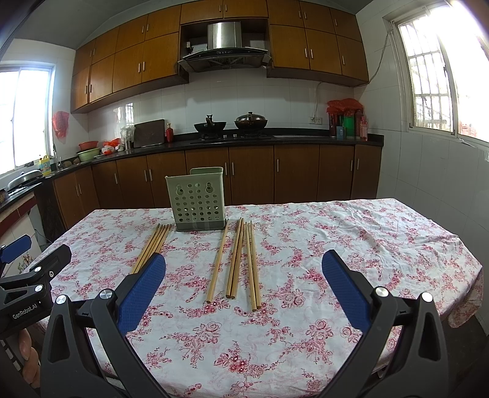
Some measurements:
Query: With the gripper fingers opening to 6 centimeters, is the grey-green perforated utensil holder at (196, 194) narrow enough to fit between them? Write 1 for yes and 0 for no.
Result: 0
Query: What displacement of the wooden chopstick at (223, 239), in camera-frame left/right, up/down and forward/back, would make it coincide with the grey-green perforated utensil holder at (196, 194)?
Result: Left: 6.3 centimeters, up: 10.0 centimeters and forward: 1.5 centimeters
